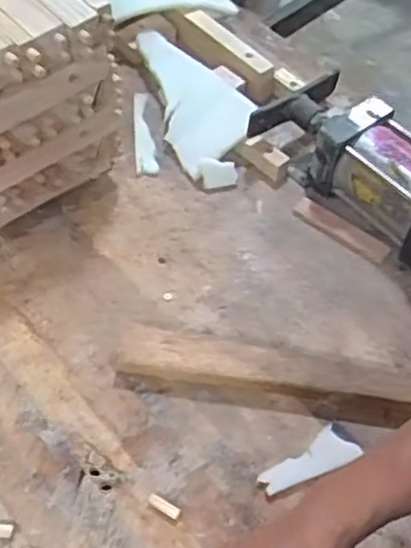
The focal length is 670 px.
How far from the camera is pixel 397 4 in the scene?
7.927 ft

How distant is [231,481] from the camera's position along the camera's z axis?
65.3cm

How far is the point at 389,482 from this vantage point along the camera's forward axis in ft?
1.505

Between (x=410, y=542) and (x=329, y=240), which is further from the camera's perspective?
(x=329, y=240)

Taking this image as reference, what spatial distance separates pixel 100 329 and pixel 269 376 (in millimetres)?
198

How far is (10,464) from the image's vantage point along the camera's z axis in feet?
2.165

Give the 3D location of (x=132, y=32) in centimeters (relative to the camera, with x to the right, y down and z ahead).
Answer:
(-10.9, -35.3, 102.2)

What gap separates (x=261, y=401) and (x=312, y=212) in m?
0.266

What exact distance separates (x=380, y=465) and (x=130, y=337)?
0.326 m

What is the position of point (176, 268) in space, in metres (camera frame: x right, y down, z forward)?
(-0.034, -0.005, 0.798)

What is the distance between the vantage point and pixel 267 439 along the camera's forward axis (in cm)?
68.0

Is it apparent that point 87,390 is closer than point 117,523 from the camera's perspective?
No

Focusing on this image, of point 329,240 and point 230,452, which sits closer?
point 230,452

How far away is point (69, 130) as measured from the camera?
2.514 feet

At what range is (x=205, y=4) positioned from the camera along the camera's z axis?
102.2 cm

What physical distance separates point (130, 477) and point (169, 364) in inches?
4.84

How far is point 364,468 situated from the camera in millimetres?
468

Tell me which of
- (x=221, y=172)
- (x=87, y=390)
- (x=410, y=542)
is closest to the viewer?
(x=410, y=542)

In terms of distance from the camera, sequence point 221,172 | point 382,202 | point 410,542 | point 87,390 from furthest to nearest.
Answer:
1. point 221,172
2. point 382,202
3. point 87,390
4. point 410,542

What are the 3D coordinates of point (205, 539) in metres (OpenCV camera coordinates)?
(0.001, 0.254, 0.625)

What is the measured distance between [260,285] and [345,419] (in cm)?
18.4

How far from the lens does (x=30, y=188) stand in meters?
0.796

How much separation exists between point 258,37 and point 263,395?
58.8 centimetres
